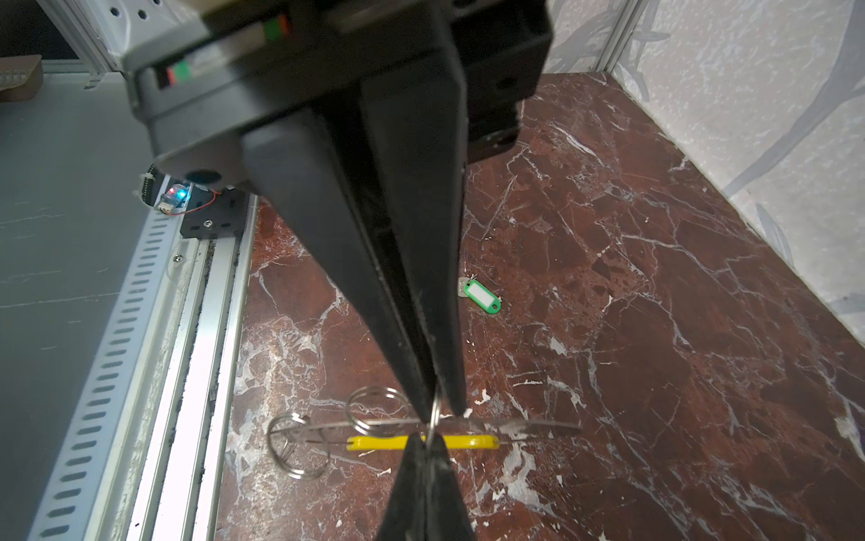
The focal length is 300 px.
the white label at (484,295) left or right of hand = Right
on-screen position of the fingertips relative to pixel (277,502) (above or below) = Above
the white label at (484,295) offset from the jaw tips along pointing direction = 24.6 centimetres
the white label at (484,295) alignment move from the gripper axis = Right by 7.8 centimetres; down by 9.7 centimetres
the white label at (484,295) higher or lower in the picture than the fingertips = Higher
